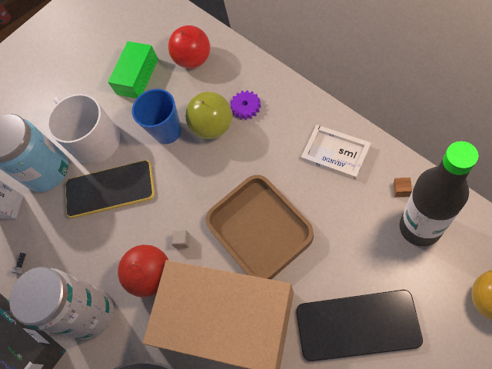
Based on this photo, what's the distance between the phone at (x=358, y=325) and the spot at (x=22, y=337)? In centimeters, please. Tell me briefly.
Roughly 45.6 cm in a straight line.
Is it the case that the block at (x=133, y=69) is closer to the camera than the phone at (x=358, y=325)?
no
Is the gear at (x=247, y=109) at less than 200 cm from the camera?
yes
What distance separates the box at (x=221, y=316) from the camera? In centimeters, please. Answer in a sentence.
I'd say 62.0 cm.
